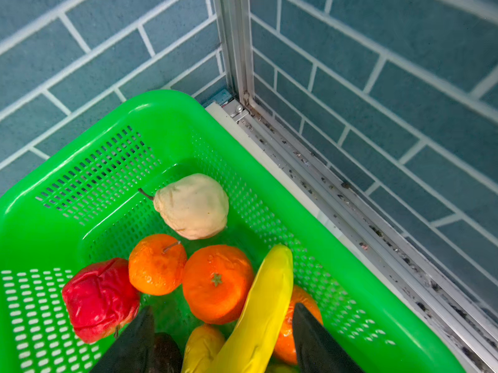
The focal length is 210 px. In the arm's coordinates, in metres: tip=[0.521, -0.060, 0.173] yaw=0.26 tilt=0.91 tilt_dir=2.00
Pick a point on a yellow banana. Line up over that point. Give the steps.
Yellow banana: pixel (265, 307)
Where the gripper would land: (241, 305)
Error right in the picture ≈ 0.021 m
Error up in the picture ≈ 0.001 m
Picture right, in the arm's axes = (cos(yaw), sin(yaw)) = (cos(0.26), sin(0.26)) = (0.966, 0.257)
Picture up, in the arm's axes = (-sin(yaw), cos(yaw)) = (-0.257, 0.966)
Move = error right * picture right + error up * picture up = 0.021 * (0.966, 0.257) + 0.001 * (-0.257, 0.966) = (0.020, 0.006) m
Goal = tip + move = (0.521, -0.060) + (0.020, 0.006) = (0.541, -0.054) m
Distance to move = sqrt(0.020^2 + 0.006^2) = 0.021 m
Already lined up (within 0.02 m)? 0.021 >= 0.02, so no
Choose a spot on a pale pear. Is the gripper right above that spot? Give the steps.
Pale pear: pixel (193, 207)
Where the gripper would land: (241, 305)
Error right in the picture ≈ -0.041 m
Error up in the picture ≈ 0.082 m
Picture right, in the arm's axes = (cos(yaw), sin(yaw)) = (cos(0.26), sin(0.26)) = (0.966, 0.257)
Picture up, in the arm's axes = (-sin(yaw), cos(yaw)) = (-0.257, 0.966)
Move = error right * picture right + error up * picture up = -0.041 * (0.966, 0.257) + 0.082 * (-0.257, 0.966) = (-0.061, 0.069) m
Goal = tip + move = (0.521, -0.060) + (-0.061, 0.069) = (0.460, 0.009) m
Distance to move = sqrt((-0.061)^2 + 0.069^2) = 0.092 m
Lined up (within 0.02 m)? 0.092 >= 0.02, so no
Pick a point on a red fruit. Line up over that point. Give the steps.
Red fruit: pixel (100, 300)
Where the gripper would land: (241, 305)
Error right in the picture ≈ -0.130 m
Error up in the picture ≈ 0.004 m
Picture right, in the arm's axes = (cos(yaw), sin(yaw)) = (cos(0.26), sin(0.26)) = (0.966, 0.257)
Picture up, in the arm's axes = (-sin(yaw), cos(yaw)) = (-0.257, 0.966)
Move = error right * picture right + error up * picture up = -0.130 * (0.966, 0.257) + 0.004 * (-0.257, 0.966) = (-0.127, -0.030) m
Goal = tip + move = (0.521, -0.060) + (-0.127, -0.030) = (0.394, -0.090) m
Distance to move = sqrt((-0.127)^2 + (-0.030)^2) = 0.130 m
Already lined up (within 0.02 m)? 0.130 >= 0.02, so no
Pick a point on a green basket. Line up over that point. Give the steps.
Green basket: pixel (6, 219)
Where the gripper would land: (241, 305)
Error right in the picture ≈ -0.236 m
Error up in the picture ≈ 0.075 m
Picture right, in the arm's axes = (cos(yaw), sin(yaw)) = (cos(0.26), sin(0.26)) = (0.966, 0.257)
Picture up, in the arm's axes = (-sin(yaw), cos(yaw)) = (-0.257, 0.966)
Move = error right * picture right + error up * picture up = -0.236 * (0.966, 0.257) + 0.075 * (-0.257, 0.966) = (-0.247, 0.012) m
Goal = tip + move = (0.521, -0.060) + (-0.247, 0.012) = (0.274, -0.048) m
Distance to move = sqrt((-0.247)^2 + 0.012^2) = 0.247 m
Already lined up (within 0.02 m)? 0.247 >= 0.02, so no
